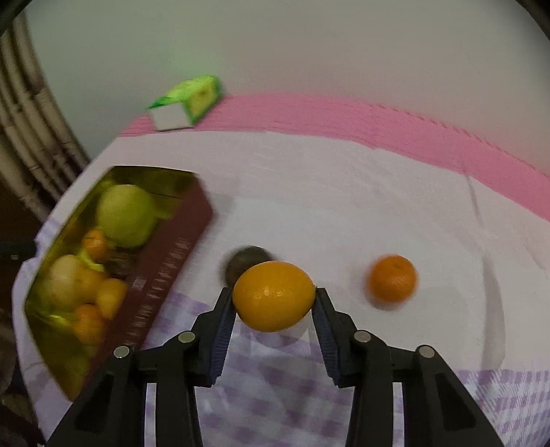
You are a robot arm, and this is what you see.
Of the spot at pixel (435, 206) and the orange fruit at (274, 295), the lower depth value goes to the orange fruit at (274, 295).
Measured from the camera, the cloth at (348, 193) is 222 millimetres away.
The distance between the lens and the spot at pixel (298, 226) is 204 millimetres.
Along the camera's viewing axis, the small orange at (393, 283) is 134 millimetres out.
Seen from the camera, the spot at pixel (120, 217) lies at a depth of 176 millimetres.
